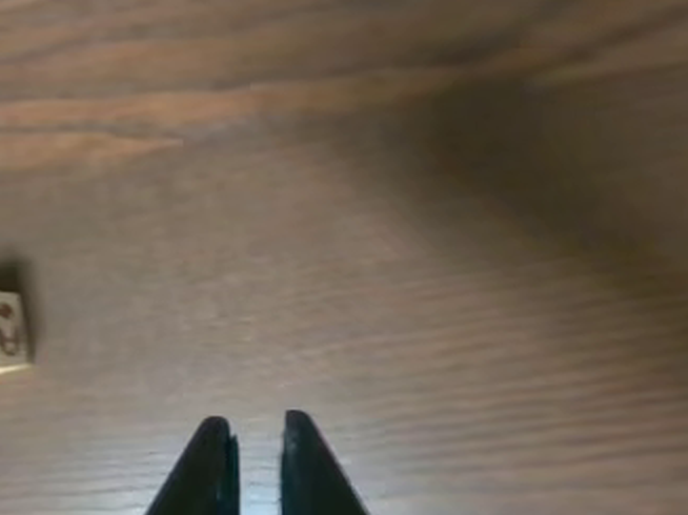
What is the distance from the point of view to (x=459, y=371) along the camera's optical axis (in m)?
0.264

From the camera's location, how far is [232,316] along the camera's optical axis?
0.879 feet

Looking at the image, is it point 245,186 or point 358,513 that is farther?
point 245,186

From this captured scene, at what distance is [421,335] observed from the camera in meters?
0.266

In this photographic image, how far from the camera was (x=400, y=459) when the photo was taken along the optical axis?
0.857ft

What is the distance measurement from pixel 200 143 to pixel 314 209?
5.5cm

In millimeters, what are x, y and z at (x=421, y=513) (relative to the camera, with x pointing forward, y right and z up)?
(259, 27, -93)

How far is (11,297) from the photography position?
0.263m

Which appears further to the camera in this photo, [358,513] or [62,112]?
[62,112]

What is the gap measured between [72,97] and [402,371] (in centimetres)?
17.8

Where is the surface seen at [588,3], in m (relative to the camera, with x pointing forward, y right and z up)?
(0.278, 0.094, 0.100)

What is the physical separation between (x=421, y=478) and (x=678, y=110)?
0.167 metres

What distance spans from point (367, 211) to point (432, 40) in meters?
0.074

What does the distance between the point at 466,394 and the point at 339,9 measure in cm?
16.1

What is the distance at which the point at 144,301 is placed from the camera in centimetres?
26.9

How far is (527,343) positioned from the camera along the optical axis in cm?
26.5

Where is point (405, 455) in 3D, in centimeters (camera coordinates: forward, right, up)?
(26.2, 2.1, -7.3)

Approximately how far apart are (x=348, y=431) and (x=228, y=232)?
9.0cm

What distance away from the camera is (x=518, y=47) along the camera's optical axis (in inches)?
10.89

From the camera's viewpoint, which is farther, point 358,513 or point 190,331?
point 190,331

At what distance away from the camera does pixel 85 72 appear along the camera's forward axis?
28.1 cm
